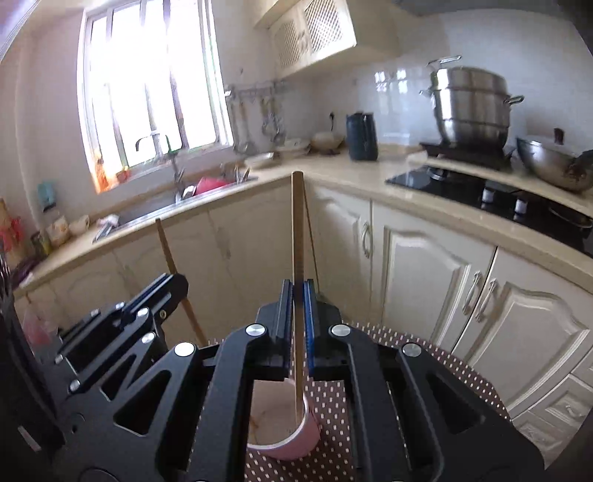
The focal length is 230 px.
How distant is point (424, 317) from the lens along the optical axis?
62.9 centimetres

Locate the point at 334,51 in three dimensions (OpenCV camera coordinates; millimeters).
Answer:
(171, -833, 837)

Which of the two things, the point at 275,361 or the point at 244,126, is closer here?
the point at 275,361

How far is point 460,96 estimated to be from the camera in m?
0.449

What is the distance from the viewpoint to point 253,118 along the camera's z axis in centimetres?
135.8

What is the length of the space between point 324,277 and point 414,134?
3.003 feet

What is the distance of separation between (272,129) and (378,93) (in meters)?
0.727

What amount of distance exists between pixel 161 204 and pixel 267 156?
0.688 m

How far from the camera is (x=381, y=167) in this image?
87.9 centimetres

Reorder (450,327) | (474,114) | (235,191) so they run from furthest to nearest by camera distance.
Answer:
1. (235,191)
2. (450,327)
3. (474,114)

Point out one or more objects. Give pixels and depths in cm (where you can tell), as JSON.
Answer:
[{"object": "pink cup", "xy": [285, 426]}, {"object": "black hob", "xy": [463, 185], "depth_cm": 57.6}]

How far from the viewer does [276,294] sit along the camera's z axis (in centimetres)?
115.9

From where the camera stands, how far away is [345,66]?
1.086 meters

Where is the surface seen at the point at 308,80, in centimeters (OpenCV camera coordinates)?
(7.8, -107.3, 141.6)

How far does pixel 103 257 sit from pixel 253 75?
4.443 ft

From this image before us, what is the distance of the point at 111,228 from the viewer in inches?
34.07

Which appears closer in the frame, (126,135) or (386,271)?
(386,271)

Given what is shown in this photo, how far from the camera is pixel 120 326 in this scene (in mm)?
96
